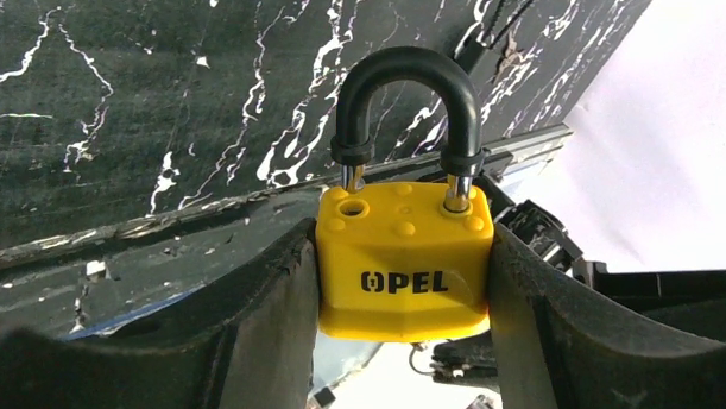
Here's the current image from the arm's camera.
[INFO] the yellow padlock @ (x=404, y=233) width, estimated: 4.0 cm.
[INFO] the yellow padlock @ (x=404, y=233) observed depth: 12.2 cm.
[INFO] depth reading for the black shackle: 10.9 cm.
